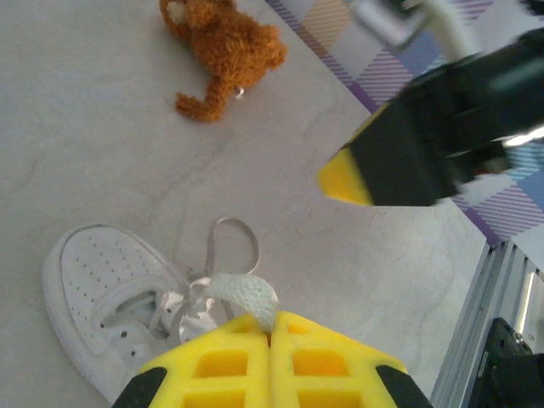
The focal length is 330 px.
**Question:** Could you tell me how far apart the shoe located at (103, 290) and the surface at (209, 113) really are? [mm]
**Answer:** approx. 264mm

**Question:** is the surface at (158, 189) more distant from the lens than the surface at (62, 314)
**Answer:** yes

**Question:** I want the one farther from the camera, the surface at (293, 111) or the surface at (47, 295).
**Answer:** the surface at (293, 111)

**Question:** How far from the camera would you say the shoe located at (103, 290) is? [mm]
**Answer:** approx. 219mm

